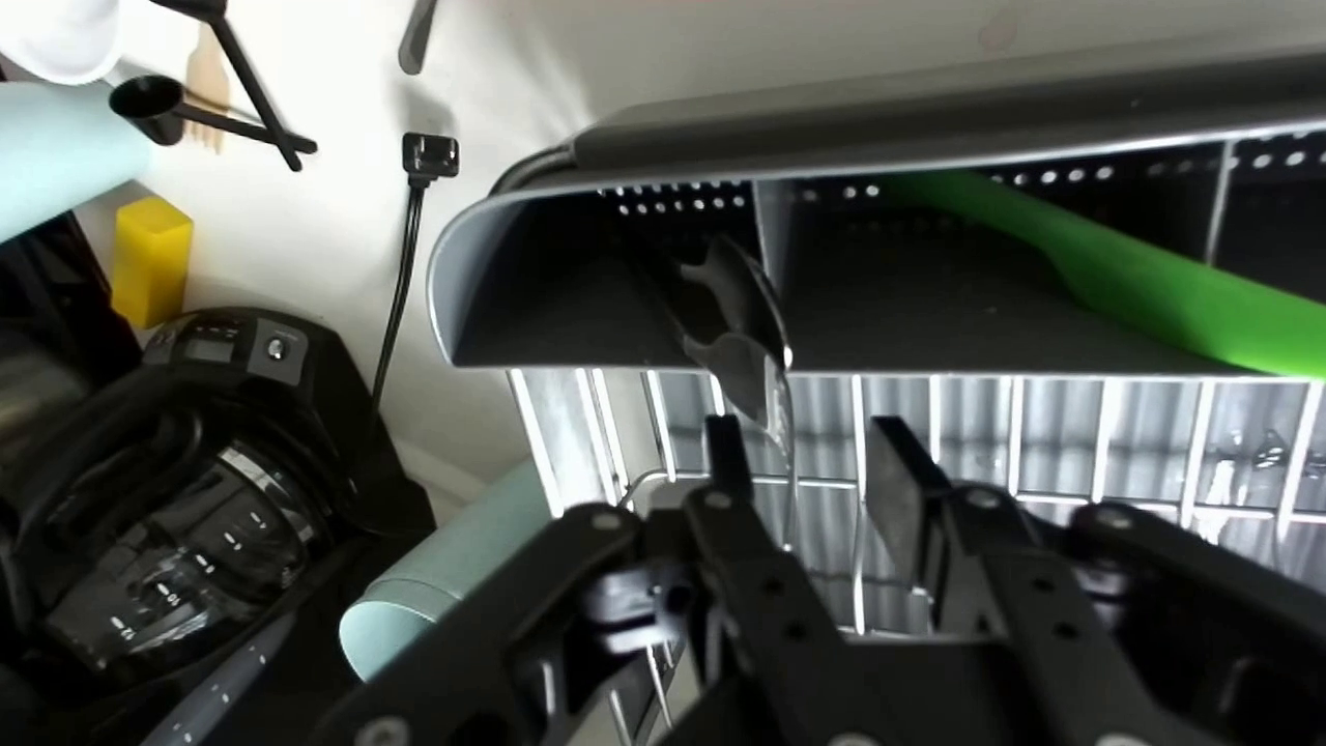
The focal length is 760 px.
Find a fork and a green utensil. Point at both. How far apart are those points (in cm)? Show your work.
Fork: at (741, 374), depth ≈ 19.7 cm
Green utensil: at (1140, 274), depth ≈ 17.1 cm
Offset in the image plane ≈ 9.0 cm
Depth offset = 19.7 − 17.1 = 2.6 cm
Total distance = √(offset in the image plane² + depth offset²) = √(9.0² + 2.6²) = 9.4 cm
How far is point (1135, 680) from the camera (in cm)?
7.7
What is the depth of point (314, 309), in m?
0.47
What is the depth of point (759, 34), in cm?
30.5
